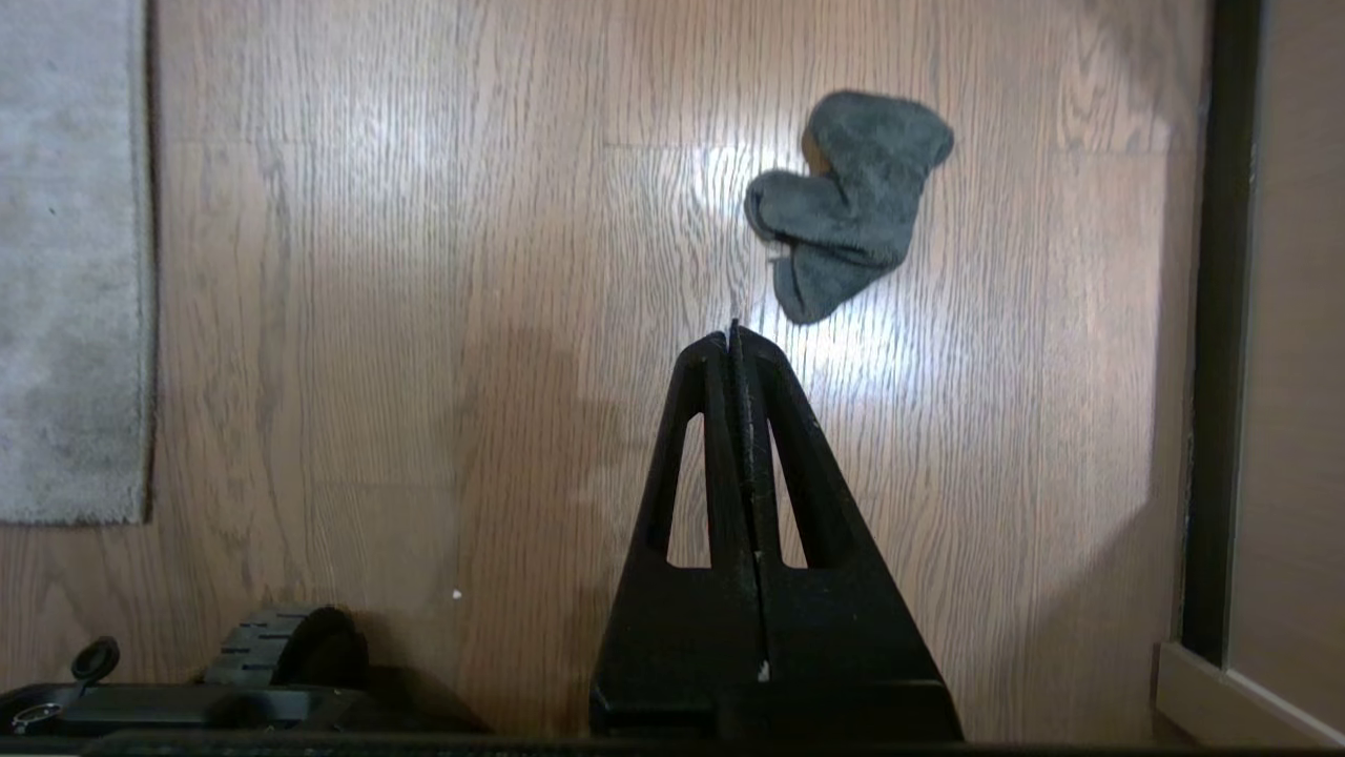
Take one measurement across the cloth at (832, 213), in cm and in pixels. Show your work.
Physical size ≈ 19.2 cm
Opposite edges: (773, 286), (923, 105)
Size in the image = √((923 − 773)² + (286 − 105)²) = 235 px
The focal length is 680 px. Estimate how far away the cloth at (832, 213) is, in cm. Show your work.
Distance = focal length × physical size ÷ size in the image = 680 × 19.2 ÷ 235 = 55.6 cm
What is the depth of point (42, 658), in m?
0.607
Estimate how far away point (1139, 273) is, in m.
0.573
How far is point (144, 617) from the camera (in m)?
0.603
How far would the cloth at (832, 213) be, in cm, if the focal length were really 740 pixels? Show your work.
Distance = focal length × physical size ÷ size in the image = 740 × 19.2 ÷ 235 = 60.5 cm
